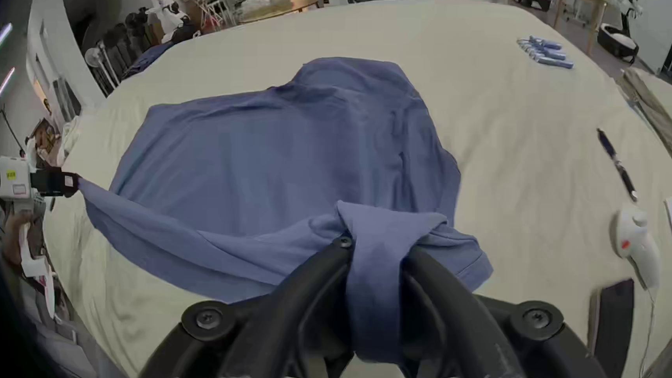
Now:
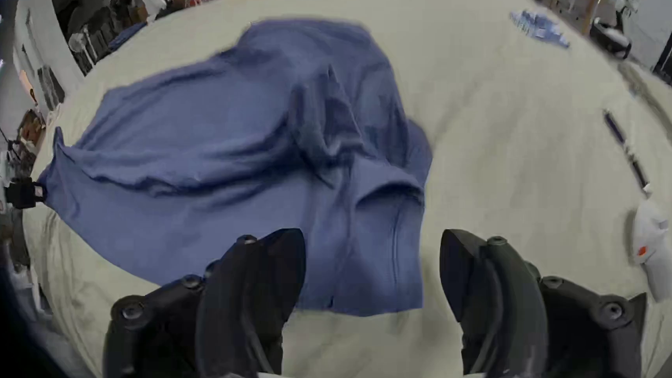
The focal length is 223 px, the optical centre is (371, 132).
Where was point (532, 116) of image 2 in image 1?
[536, 138]
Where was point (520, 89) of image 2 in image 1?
[527, 115]
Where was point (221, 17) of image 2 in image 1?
[255, 45]
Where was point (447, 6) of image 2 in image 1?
[463, 37]
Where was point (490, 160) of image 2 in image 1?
[503, 176]
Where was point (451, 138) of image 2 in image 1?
[474, 161]
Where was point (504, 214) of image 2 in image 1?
[514, 215]
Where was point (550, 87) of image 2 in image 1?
[553, 111]
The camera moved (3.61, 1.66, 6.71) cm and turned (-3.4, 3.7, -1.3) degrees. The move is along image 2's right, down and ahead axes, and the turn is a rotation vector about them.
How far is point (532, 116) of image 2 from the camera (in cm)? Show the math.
In image 1: (536, 138)
Lens distortion: too large to triangulate
Estimated depth ≈ 21.4 cm
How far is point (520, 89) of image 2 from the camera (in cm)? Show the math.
In image 1: (527, 115)
Lens distortion: too large to triangulate
Estimated depth ≈ 24.4 cm
